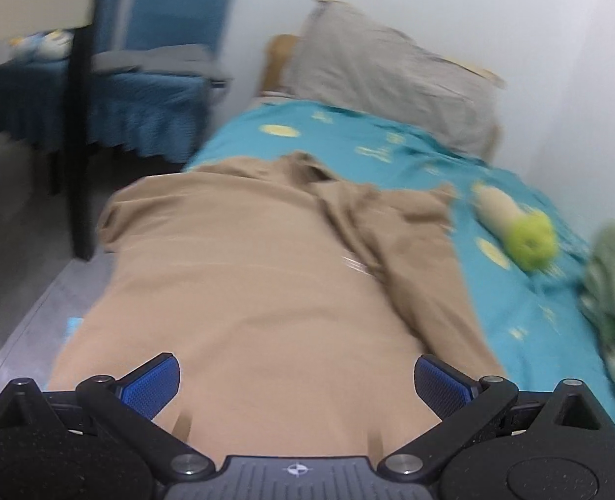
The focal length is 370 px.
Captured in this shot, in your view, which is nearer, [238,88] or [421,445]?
[421,445]

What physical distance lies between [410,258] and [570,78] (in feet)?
4.546

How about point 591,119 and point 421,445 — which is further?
point 591,119

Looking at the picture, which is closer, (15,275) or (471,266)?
(471,266)

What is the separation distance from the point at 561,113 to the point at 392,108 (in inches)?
31.33

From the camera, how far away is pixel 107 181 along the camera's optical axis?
3.756ft

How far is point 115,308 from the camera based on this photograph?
0.236 m

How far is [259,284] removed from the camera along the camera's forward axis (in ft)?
0.981

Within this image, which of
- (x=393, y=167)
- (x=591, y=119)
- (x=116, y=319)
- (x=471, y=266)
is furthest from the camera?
(x=591, y=119)

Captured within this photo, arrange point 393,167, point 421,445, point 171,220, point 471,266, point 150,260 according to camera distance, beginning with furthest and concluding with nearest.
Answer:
point 393,167 → point 471,266 → point 171,220 → point 150,260 → point 421,445

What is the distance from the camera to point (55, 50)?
0.849 meters

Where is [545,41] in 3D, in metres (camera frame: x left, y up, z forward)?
(-0.923, 0.815, 1.020)

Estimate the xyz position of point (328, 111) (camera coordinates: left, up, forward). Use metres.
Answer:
(-0.058, 0.368, 0.923)

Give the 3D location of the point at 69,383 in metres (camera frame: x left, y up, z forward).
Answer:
(0.144, -0.080, 0.176)

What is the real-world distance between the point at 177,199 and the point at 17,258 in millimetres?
725

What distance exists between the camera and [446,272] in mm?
387

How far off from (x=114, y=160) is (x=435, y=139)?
1.151m

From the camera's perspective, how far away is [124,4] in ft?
3.285

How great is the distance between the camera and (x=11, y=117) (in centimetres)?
82.2

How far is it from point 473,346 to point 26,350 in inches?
31.29

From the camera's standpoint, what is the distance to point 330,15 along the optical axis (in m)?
0.953

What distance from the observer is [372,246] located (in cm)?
37.9

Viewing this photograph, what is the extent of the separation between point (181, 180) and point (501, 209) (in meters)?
0.537
